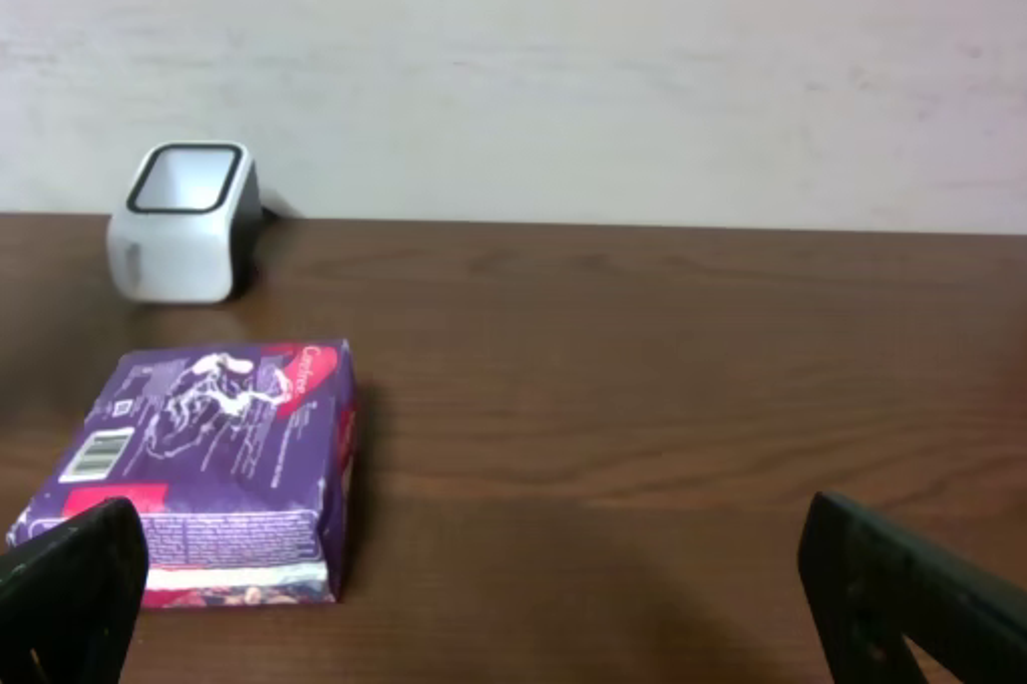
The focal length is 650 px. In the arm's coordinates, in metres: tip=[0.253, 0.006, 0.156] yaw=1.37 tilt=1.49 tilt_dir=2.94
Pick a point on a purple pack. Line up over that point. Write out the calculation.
Purple pack: at (217, 432)
Where the gripper would land: below the image
Gap right in the image: about -0.102 m
Gap up in the image: about 0.144 m
Image right, in the arm's axes = (cos(yaw), sin(yaw)) = (cos(1.37), sin(1.37)) = (0.199, 0.980)
Image up, in the arm's axes = (-sin(yaw), cos(yaw)) = (-0.980, 0.199)
Move = gap right * image right + gap up * image up = -0.102 * (0.199, 0.980) + 0.144 * (-0.980, 0.199) = (-0.161, -0.071) m
New position = tip + move = (0.253, 0.006) + (-0.161, -0.071) = (0.092, -0.065) m
Distance to move = sqrt((-0.161)^2 + (-0.071)^2) = 0.176 m
Lined up to begin with (within 0.02 m)? 0.176 >= 0.02, so no
